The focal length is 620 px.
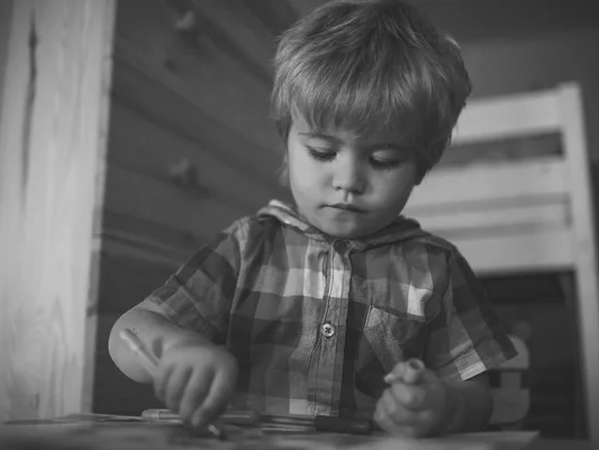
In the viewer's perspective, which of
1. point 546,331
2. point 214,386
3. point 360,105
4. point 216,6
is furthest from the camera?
point 546,331

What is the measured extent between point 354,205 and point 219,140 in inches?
18.6

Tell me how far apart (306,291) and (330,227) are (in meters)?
0.08

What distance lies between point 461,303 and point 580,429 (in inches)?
29.5

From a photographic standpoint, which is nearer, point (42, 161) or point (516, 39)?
point (42, 161)

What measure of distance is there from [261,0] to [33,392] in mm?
846

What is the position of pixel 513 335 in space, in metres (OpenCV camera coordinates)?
(0.30, 0.16, 0.88)

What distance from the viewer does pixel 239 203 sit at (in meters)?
1.12

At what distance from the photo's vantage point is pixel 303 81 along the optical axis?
0.63 m

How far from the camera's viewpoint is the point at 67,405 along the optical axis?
74 centimetres

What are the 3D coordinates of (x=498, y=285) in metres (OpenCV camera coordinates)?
(0.48, 0.15, 1.50)

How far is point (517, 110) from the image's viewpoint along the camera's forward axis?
1.54 m

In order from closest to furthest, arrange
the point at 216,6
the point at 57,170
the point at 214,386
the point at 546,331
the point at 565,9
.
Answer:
1. the point at 214,386
2. the point at 57,170
3. the point at 216,6
4. the point at 546,331
5. the point at 565,9

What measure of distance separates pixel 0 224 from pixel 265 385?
1.40ft

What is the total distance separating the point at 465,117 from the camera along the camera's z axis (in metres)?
1.59

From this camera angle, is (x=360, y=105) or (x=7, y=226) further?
(x=7, y=226)

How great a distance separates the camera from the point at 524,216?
1467 mm

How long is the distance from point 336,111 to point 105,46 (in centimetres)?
37

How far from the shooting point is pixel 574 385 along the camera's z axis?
1287 millimetres

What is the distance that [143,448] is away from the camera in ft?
1.24

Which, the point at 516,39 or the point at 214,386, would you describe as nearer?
the point at 214,386

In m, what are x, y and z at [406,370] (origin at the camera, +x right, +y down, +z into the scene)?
(0.08, 0.11, 0.48)

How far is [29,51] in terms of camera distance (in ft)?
2.75
